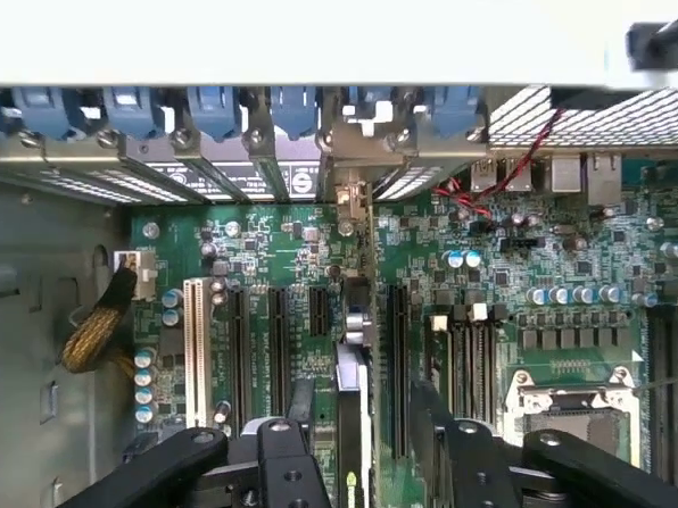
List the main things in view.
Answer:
Computer case, green circuit board, expansion slots, blue clips, cables, black gripper fingers
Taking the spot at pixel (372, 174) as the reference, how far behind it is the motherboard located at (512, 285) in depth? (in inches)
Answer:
about 3.5in
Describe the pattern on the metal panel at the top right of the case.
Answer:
It has a repeating grid of bright perforations.
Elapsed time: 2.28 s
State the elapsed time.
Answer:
2.28 s
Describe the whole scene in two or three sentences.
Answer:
The view looks down into an open metal computer case holding a green circuit board with slots, ports and small components. A row of blue clips runs along the back of the case. Black gripper fingers reach in from the bottom edge of the photo.
